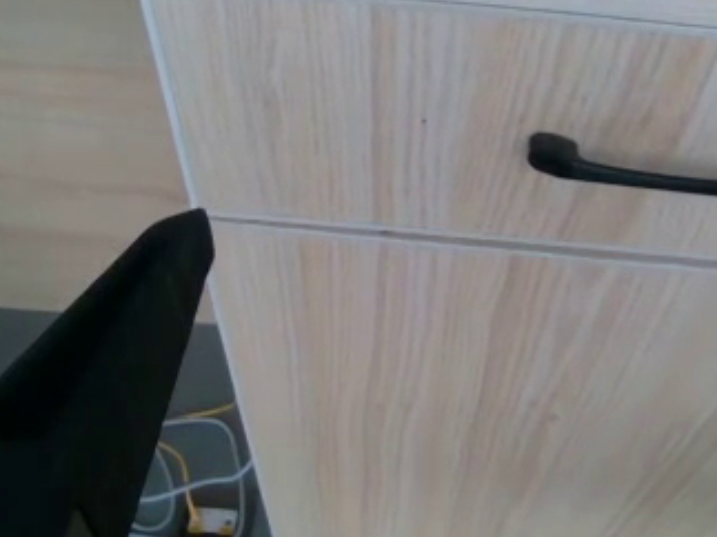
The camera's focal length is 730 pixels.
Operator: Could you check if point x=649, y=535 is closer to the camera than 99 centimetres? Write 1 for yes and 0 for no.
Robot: 1
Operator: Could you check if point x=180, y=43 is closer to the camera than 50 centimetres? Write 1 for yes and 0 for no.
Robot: 1
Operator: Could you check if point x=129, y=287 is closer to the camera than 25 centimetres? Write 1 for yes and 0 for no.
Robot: 1
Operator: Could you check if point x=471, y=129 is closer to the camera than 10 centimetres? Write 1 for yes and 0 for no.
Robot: 0
